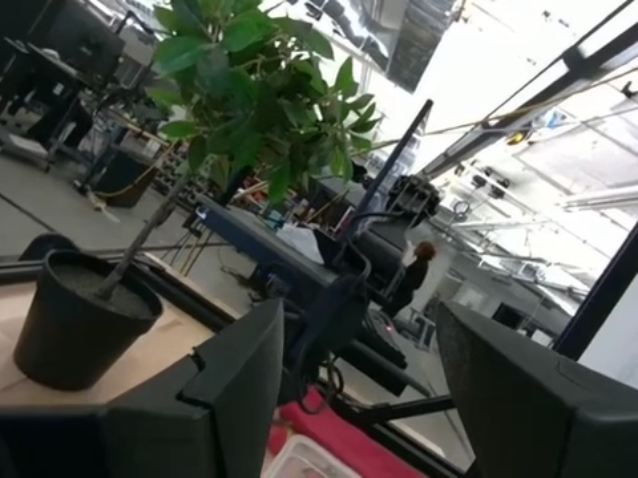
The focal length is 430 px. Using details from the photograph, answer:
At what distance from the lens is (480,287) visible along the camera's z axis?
4.40 m

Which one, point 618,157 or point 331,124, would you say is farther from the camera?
point 618,157

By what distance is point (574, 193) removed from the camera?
4183 millimetres

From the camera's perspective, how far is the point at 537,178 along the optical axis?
4288 mm

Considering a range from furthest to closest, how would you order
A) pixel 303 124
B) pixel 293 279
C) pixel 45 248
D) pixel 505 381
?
pixel 293 279 > pixel 45 248 > pixel 303 124 > pixel 505 381

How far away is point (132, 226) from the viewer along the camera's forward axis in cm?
373.9

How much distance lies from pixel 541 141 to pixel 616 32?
231.5cm

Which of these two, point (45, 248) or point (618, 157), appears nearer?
point (45, 248)

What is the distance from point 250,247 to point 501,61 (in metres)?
2.95

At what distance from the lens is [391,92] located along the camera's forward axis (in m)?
4.24

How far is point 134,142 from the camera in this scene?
379.6 cm

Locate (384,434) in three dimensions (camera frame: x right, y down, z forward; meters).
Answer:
(0.112, 0.334, 0.726)

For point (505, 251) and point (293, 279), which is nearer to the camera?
point (293, 279)

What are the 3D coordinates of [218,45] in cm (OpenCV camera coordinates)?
(-8.0, -15.4, 34.3)

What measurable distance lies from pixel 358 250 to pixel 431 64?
3.57m

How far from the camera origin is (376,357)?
1033 mm

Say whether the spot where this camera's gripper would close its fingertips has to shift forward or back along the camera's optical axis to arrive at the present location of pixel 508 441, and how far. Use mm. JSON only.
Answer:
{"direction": "back", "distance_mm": 37}

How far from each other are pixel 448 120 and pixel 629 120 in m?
1.43

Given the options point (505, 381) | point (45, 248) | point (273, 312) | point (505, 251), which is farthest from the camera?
point (505, 251)

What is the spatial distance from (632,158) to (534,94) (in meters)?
1.70

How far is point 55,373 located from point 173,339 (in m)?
0.25

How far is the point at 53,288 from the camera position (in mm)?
376

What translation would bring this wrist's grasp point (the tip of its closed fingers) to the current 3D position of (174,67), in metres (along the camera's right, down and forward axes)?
(-0.128, -0.160, 0.240)

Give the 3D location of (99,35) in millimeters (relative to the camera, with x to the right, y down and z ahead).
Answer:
(-1943, -1801, 3799)

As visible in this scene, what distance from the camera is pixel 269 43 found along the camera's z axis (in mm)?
365

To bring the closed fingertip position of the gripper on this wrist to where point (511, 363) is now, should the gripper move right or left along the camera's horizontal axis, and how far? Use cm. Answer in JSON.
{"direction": "right", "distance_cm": 2.1}

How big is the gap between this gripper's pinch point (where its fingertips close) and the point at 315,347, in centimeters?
39.0
